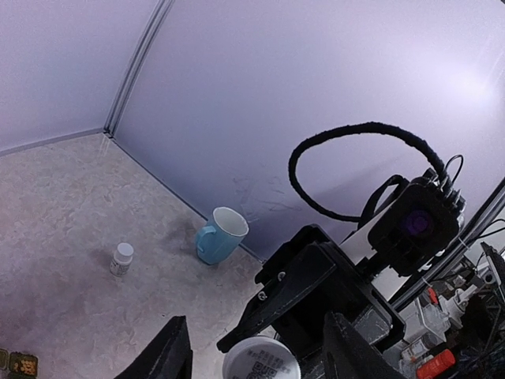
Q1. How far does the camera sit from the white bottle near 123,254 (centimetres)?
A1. 41.4 centimetres

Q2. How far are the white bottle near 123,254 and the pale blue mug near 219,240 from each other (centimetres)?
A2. 19.3 centimetres

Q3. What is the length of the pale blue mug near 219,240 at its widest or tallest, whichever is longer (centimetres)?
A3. 12.6 centimetres

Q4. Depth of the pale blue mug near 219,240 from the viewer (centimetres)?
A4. 54.0 centimetres

